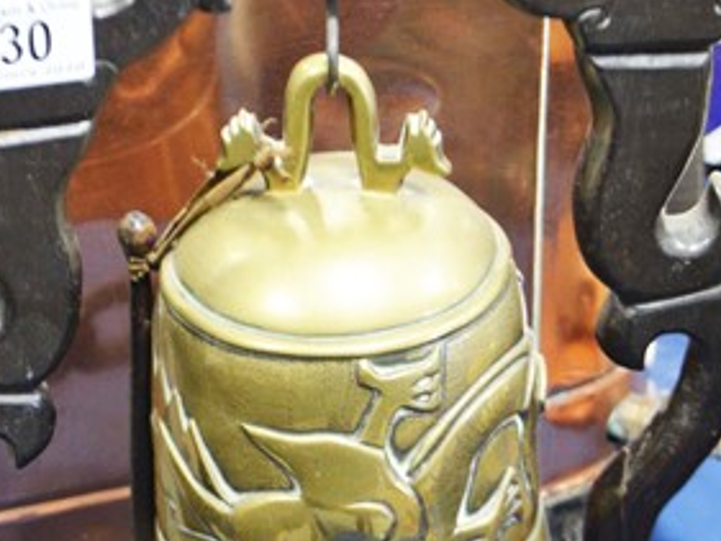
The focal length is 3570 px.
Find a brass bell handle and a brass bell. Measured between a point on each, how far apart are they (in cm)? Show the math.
Brass bell handle: at (360, 129), depth ≈ 114.4 cm
Brass bell: at (345, 419), depth ≈ 114.1 cm
Difference in the image plane ≈ 9.3 cm
Depth difference = 114.4 − 114.1 = 0.3 cm
Distance = √(difference in the image plane² + depth difference²) = √(9.3² + 0.3²) = 9.3 cm
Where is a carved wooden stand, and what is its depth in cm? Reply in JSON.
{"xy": [26, 249], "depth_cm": 110.7}
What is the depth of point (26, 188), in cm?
109.5
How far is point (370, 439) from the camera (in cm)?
114.6
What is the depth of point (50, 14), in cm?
106.6
